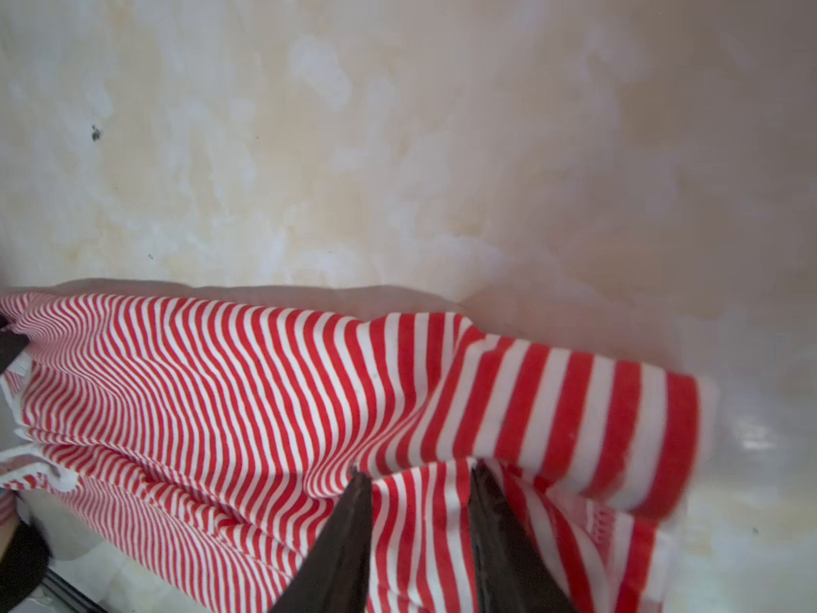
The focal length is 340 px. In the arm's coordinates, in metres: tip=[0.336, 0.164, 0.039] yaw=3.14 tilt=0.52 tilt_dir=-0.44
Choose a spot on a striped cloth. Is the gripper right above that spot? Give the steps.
Striped cloth: pixel (199, 416)
Spot straight below the gripper: (424, 475)
Gap right in the picture: about -0.130 m
Gap up in the picture: about -0.027 m, after correcting for the viewing angle (in raw pixels, the point is above the landing spot)
Picture right, in the arm's axes = (cos(yaw), sin(yaw)) = (cos(3.14), sin(3.14)) = (-1.000, 0.002)
Picture up, in the arm's axes = (-sin(yaw), cos(yaw)) = (-0.002, -1.000)
Move = gap right * picture right + gap up * picture up = -0.130 * (-1.000, 0.002) + (-0.027) * (-0.002, -1.000) = (0.130, 0.027) m
New position = tip + move = (0.336, 0.164) + (0.130, 0.027) = (0.466, 0.191) m
Distance to move = sqrt(0.130^2 + 0.027^2) = 0.133 m
Lined up (within 0.02 m)? 0.133 >= 0.02, so no
